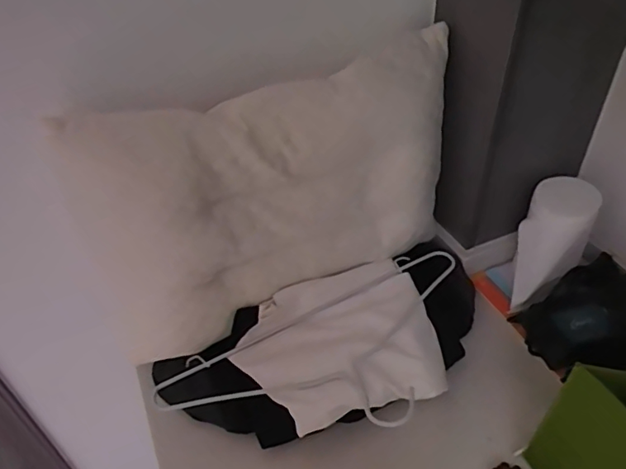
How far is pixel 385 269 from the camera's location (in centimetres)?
75.0

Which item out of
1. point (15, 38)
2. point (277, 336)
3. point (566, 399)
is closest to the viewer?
point (15, 38)

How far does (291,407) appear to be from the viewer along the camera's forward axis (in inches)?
24.02

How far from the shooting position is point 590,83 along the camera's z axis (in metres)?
0.691

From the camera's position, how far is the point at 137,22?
32.4 centimetres

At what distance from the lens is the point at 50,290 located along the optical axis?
0.731 metres

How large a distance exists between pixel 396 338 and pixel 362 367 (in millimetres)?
61

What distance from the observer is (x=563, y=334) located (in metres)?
0.668

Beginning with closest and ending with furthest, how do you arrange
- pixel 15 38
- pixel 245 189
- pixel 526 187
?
pixel 15 38
pixel 245 189
pixel 526 187

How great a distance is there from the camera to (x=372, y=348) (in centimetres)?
64.5

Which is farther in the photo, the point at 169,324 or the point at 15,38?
the point at 169,324

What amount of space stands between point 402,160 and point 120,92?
1.172ft

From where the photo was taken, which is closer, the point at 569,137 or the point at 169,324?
the point at 169,324

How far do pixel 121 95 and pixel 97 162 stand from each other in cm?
9.1

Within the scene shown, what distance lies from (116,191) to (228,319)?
0.220 metres

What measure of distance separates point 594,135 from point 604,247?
165 mm

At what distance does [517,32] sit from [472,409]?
45.8 cm

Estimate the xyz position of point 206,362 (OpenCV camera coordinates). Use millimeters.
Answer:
(-139, 166, 679)

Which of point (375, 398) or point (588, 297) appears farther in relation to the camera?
point (588, 297)

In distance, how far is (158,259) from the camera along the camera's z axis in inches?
24.00

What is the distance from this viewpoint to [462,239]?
798mm

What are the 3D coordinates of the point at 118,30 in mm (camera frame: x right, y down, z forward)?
(-120, -126, 324)

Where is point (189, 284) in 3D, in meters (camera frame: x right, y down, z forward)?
(-0.149, 0.060, 0.633)
